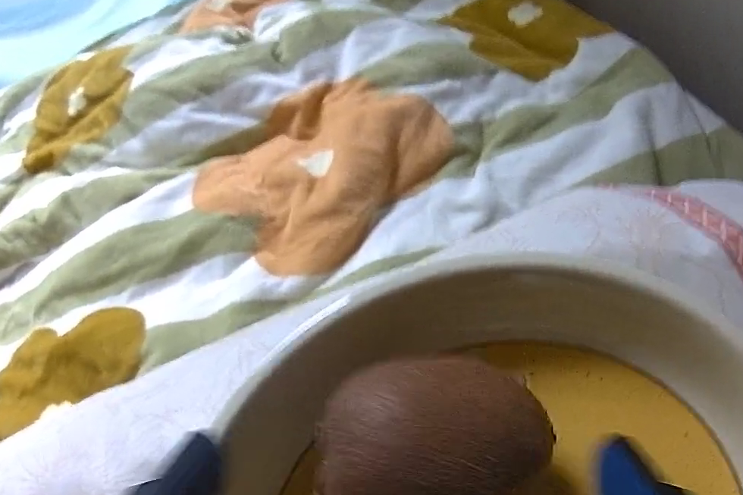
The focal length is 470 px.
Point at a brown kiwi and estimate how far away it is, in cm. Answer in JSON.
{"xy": [424, 446], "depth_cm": 10.3}
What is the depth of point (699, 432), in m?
0.13
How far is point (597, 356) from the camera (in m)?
0.15
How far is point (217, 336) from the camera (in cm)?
36.8
